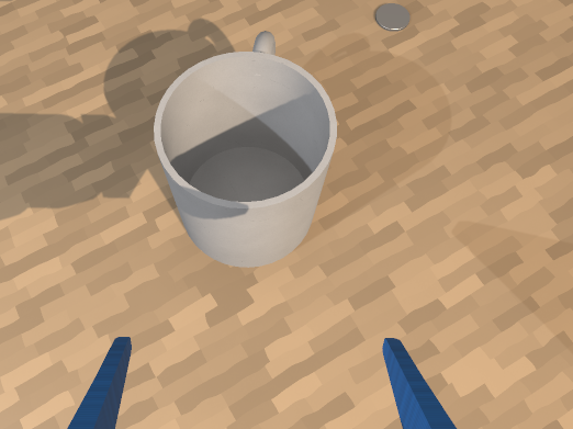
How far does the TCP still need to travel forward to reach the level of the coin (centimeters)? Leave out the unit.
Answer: 27
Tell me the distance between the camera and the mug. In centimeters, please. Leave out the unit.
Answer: 29
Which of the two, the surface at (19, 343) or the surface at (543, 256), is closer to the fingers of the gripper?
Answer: surface at (19, 343)
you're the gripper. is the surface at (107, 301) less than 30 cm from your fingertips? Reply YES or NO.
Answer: YES
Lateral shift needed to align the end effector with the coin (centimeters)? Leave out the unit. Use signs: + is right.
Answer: 10
